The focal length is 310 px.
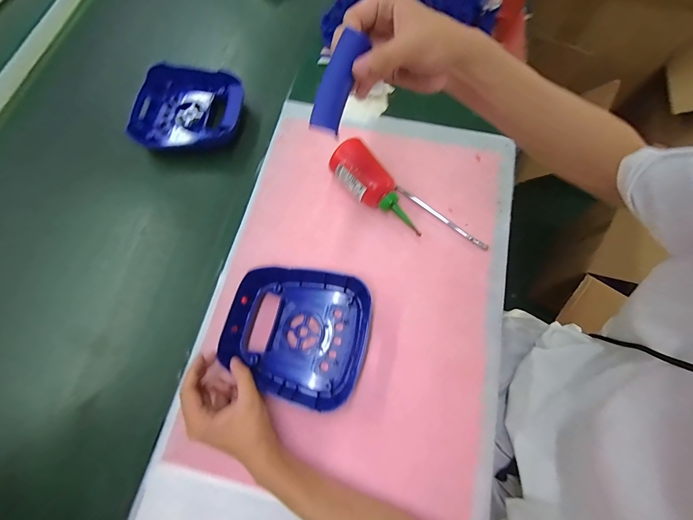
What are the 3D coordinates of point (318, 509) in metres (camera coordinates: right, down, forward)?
(-0.029, 0.252, 0.312)

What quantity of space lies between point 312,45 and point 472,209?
456 millimetres

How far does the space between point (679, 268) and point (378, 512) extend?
377mm

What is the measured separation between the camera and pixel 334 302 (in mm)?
427

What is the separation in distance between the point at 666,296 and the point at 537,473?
248 mm

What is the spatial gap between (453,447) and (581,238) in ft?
2.915

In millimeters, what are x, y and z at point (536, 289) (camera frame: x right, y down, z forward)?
(672, 105, 1088)

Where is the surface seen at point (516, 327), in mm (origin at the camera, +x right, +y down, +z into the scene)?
(297, 117, 538)

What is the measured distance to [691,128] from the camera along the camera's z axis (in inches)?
37.34

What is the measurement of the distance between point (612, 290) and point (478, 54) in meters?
0.888

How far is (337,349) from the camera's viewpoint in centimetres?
40.8

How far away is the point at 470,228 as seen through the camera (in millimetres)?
466

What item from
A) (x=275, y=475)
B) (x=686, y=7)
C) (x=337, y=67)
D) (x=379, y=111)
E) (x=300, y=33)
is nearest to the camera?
(x=337, y=67)

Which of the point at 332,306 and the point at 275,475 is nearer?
the point at 275,475

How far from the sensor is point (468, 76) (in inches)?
11.85

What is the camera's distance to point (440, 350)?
448mm

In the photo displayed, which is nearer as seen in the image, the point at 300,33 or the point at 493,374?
the point at 493,374

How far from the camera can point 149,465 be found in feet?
1.277

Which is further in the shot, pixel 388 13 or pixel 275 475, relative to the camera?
pixel 275 475

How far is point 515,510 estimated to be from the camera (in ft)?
1.159

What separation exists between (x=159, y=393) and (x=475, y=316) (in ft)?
1.545

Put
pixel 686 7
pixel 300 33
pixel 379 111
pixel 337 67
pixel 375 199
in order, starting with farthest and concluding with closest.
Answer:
pixel 686 7 > pixel 300 33 > pixel 379 111 > pixel 375 199 > pixel 337 67

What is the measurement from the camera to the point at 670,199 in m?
0.277
